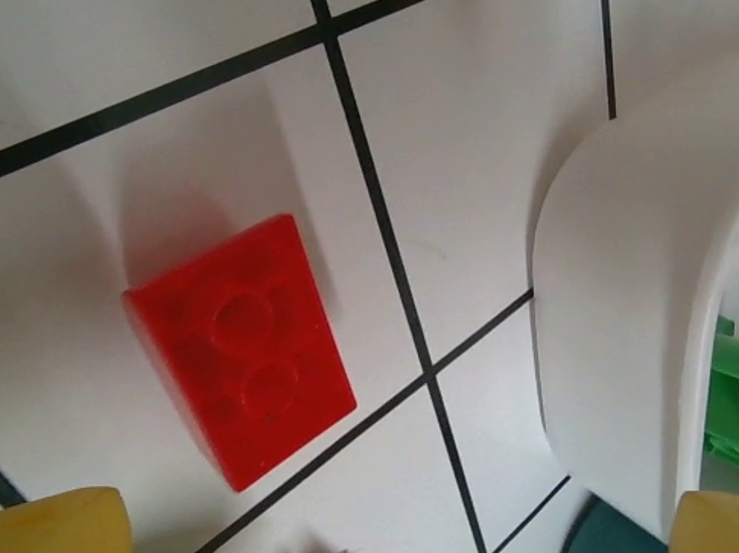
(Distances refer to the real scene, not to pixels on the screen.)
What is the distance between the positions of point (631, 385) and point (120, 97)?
14.5 centimetres

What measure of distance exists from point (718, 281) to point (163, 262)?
0.121 metres

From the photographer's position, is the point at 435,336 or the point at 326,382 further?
the point at 435,336

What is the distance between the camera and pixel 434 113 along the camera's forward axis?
155mm

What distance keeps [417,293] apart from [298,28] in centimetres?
7.5

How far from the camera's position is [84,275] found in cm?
11.5

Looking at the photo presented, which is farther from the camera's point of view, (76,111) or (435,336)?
(435,336)

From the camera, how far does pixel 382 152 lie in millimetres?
149

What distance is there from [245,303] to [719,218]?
0.106 meters

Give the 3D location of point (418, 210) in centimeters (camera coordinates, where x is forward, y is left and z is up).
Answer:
(16.1, -1.3, 1.7)

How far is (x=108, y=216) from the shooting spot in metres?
0.115

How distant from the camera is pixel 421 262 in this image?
0.166 meters

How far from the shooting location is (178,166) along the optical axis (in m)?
0.120

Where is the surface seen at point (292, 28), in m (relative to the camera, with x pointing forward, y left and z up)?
(0.127, 0.016, 0.052)

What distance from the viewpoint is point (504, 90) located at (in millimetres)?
168

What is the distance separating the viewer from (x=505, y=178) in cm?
17.8

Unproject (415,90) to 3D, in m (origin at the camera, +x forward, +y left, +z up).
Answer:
(0.150, -0.012, 0.046)

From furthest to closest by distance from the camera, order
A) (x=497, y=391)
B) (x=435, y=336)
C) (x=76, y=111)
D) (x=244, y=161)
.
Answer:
(x=497, y=391)
(x=435, y=336)
(x=244, y=161)
(x=76, y=111)

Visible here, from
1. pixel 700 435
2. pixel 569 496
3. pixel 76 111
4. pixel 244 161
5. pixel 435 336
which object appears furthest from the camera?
pixel 569 496

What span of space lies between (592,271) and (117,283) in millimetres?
122

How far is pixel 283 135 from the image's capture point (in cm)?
13.2

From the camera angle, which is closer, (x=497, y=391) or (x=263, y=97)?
(x=263, y=97)

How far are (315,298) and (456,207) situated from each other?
0.063 meters
